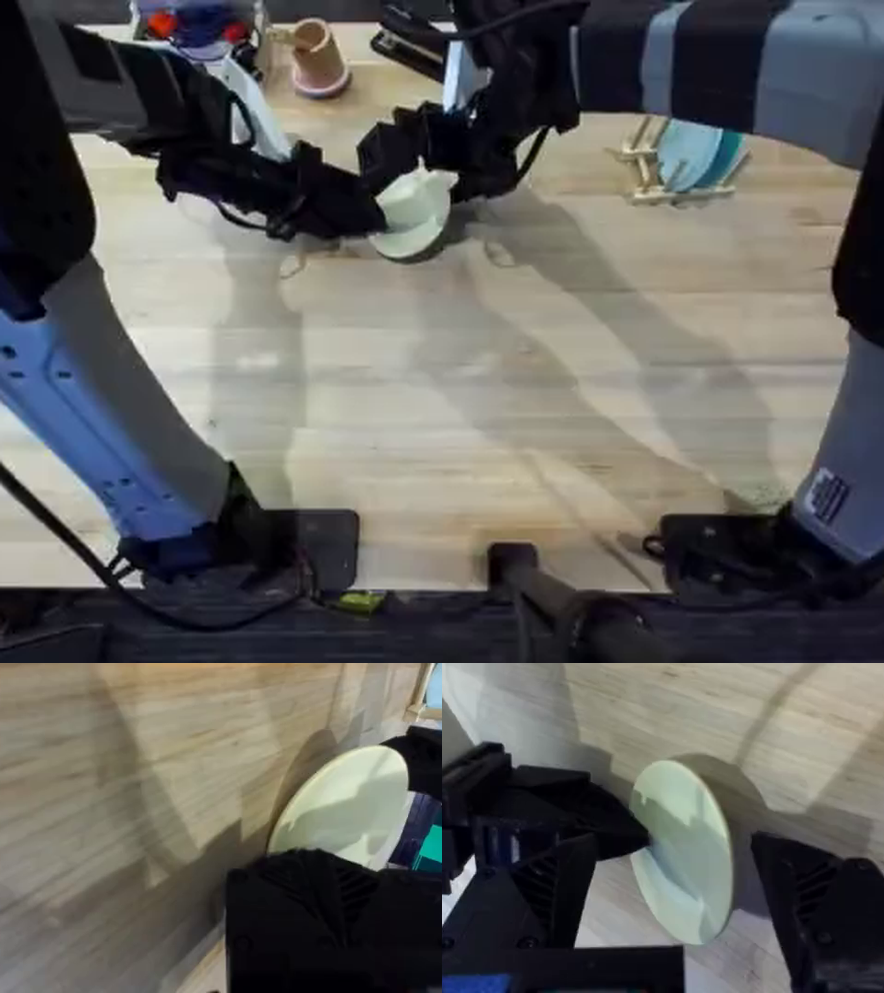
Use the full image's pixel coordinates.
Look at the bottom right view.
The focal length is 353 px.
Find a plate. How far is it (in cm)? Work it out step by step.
Pixel: (684, 851)
Edge pixels: (672, 760), (689, 943)
Span in pixels = sqrt((689 - 672)**2 + (943 - 760)**2) = 184 px
Physical span ~ 11.4 cm
Depth = focal length * physical span / span in pixels = 353 * 11.4 / 184 = 21.9 cm
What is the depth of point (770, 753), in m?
0.20
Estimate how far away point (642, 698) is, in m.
0.23
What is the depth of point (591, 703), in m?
0.26
